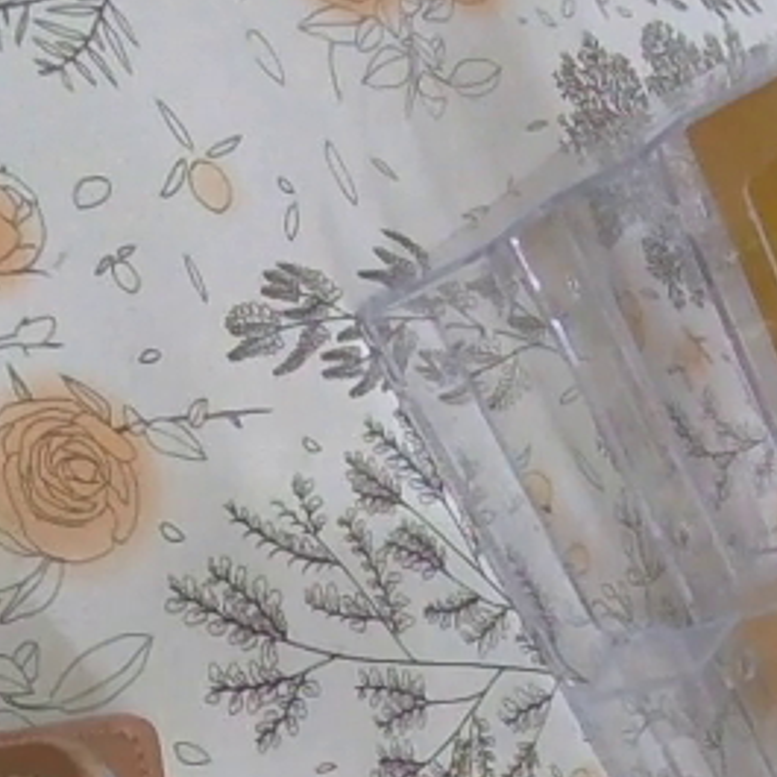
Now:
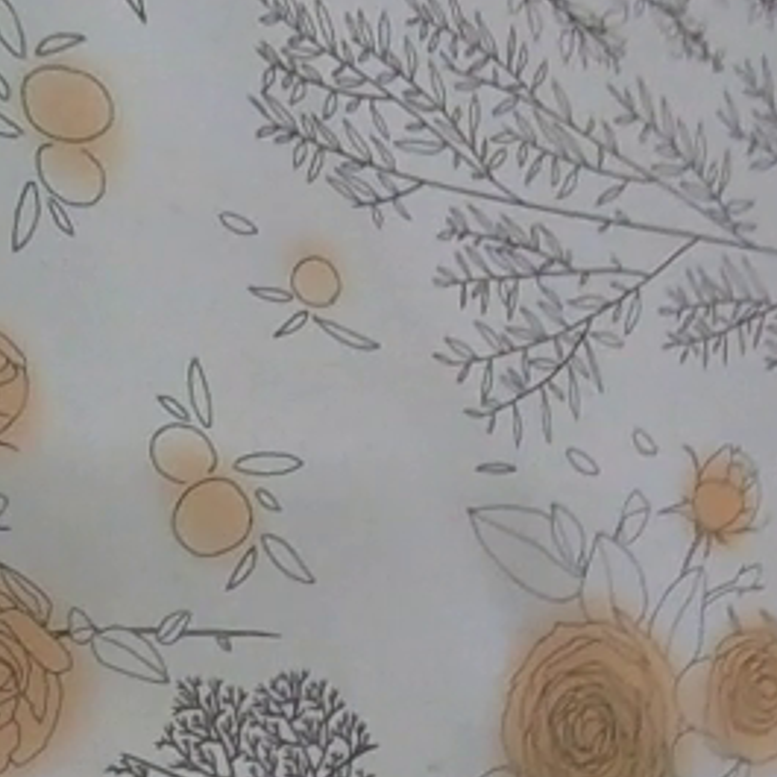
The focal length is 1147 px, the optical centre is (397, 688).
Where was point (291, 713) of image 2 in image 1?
out of view
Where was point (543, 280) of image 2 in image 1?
out of view
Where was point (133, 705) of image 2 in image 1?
out of view
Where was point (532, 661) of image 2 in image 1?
out of view
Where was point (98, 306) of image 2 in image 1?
out of view
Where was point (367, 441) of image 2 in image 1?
out of view
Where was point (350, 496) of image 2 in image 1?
out of view
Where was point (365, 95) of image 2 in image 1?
out of view
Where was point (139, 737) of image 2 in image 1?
out of view
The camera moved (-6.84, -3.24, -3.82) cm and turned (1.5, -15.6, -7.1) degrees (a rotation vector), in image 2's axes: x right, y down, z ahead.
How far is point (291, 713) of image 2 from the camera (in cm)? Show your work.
Match in image 1: out of view, so can't triangulate
Estimated depth ≈ 17.4 cm
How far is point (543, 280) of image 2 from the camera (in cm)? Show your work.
Match in image 1: out of view, so can't triangulate
Estimated depth ≈ 20.2 cm
